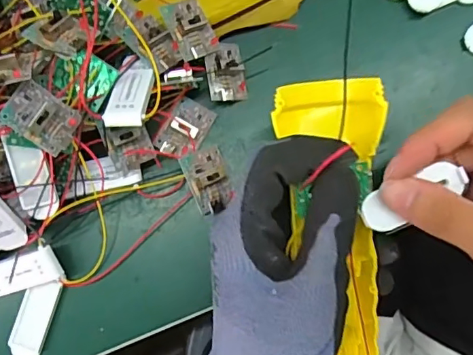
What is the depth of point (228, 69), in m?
0.298
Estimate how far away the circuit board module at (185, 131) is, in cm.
30.6
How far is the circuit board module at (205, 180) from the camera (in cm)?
30.3
